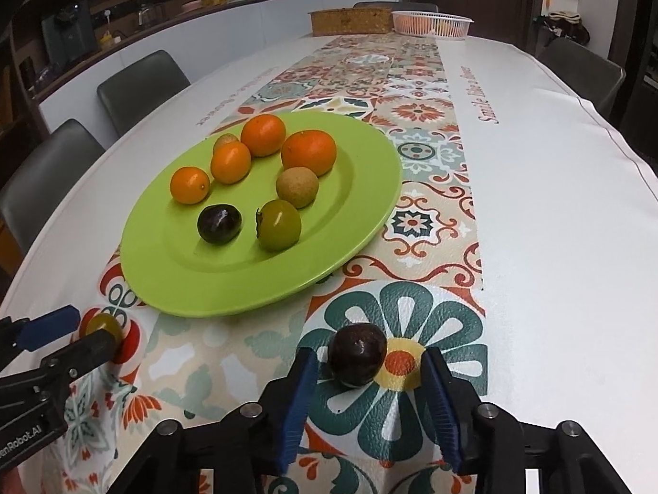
Camera distance of the dark plum at pixel 358,353? 11.7 cm
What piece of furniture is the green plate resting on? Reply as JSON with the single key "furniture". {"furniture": "table"}
Not the length, the width: how wide is the dark plum at pixel 358,353? 2.5 cm
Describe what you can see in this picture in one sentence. A black gripper with blue finger pads is around a dark round fruit on a long table with a colourful patterned strip, near a green plate holding orange, brown, green and dark fruits.
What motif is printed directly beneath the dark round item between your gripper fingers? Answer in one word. Flower
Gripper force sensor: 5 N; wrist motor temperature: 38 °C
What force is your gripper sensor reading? It reads 5 N.
